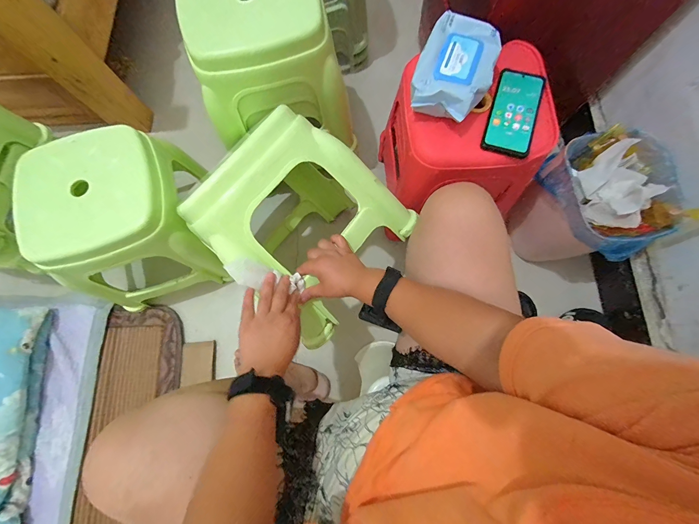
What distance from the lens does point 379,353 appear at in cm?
68.1

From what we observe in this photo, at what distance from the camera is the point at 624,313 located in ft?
2.436

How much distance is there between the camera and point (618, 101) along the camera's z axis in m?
0.785

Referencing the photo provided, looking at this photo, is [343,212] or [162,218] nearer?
[162,218]

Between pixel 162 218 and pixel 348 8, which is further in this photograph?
pixel 348 8

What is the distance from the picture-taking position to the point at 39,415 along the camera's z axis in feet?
2.421

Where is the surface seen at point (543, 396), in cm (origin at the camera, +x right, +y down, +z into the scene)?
(16.4, 11.4, 25.0)

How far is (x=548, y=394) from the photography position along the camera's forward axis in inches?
9.73

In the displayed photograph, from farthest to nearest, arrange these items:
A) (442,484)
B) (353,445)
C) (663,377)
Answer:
(353,445) > (442,484) > (663,377)

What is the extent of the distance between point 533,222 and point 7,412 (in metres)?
1.376

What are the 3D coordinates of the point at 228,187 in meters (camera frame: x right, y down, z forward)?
(-0.181, -0.112, 0.441)

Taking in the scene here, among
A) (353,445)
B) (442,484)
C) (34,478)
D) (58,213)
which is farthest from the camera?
(34,478)

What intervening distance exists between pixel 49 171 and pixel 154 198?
210mm

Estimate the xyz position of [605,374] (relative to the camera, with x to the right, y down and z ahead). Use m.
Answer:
(0.191, 0.084, 0.221)

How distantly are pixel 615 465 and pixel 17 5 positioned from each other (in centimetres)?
118.1

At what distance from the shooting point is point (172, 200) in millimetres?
618

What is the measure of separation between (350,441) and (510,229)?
70.4 centimetres

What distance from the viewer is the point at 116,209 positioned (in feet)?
1.843

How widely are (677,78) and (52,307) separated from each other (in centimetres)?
163.3

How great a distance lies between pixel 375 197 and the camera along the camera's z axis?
53.0 cm

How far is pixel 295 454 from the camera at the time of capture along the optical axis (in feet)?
1.340

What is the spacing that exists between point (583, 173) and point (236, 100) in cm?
73.2

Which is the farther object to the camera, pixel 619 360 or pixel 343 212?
pixel 343 212
